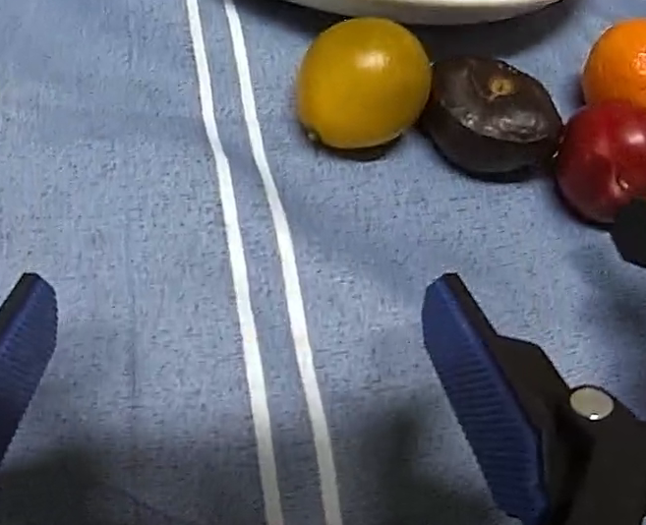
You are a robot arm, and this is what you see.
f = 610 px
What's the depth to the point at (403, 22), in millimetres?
Around 196 mm.
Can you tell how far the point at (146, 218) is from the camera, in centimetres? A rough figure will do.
Around 16 cm.
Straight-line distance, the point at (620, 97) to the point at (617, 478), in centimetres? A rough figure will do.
Around 15 cm.
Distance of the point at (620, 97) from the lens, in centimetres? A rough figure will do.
Around 18 cm.
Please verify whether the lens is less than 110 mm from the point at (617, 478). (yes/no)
Yes.
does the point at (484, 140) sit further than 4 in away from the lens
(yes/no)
Yes.
